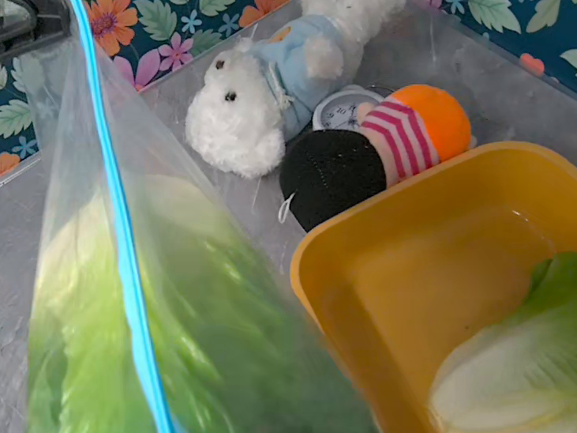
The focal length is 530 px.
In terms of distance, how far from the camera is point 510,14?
26.31 inches

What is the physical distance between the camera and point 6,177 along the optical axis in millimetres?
745

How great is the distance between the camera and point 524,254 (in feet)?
1.75

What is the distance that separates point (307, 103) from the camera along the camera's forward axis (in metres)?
0.58

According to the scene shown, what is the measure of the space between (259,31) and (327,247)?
16.01 inches

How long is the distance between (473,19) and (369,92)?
0.18 meters

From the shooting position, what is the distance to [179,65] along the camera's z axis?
32.95 inches

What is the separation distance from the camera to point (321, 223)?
49.8cm

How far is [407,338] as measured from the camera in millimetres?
499

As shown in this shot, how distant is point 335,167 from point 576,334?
21.4cm

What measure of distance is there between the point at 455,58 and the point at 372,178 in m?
0.26

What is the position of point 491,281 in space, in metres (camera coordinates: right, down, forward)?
(0.173, 0.057, 0.524)

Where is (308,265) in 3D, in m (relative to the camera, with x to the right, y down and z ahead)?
(0.014, 0.043, 0.491)

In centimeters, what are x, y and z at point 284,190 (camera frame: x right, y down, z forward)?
(-0.8, -2.2, 52.9)

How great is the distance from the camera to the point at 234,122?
56.7 centimetres

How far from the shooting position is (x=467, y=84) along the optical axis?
2.228 feet

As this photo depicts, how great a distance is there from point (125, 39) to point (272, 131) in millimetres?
321
